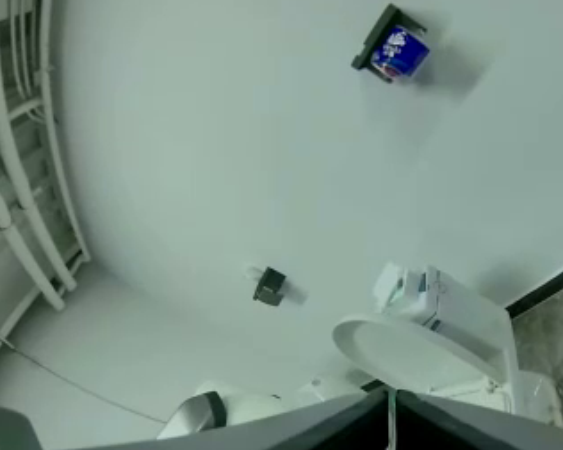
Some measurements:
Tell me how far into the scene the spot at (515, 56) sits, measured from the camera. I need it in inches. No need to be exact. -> roughly 17 inches
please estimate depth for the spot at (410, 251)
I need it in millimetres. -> roughly 908 millimetres
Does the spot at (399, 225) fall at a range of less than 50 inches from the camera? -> yes
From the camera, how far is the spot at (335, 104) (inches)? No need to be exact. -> roughly 30 inches
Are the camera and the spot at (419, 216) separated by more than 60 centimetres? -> yes
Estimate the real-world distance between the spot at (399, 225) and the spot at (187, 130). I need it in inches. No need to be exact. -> roughly 34 inches
